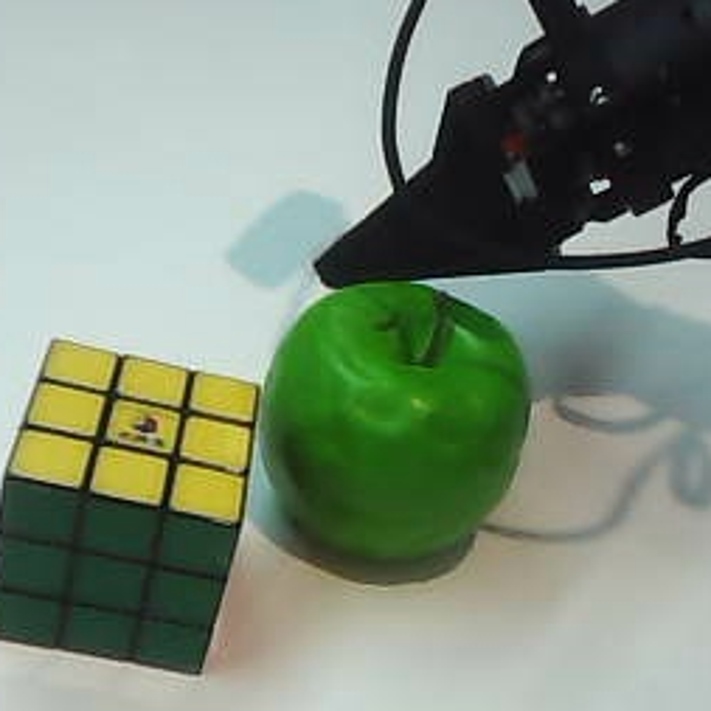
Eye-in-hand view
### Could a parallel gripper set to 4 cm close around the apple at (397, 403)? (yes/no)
no

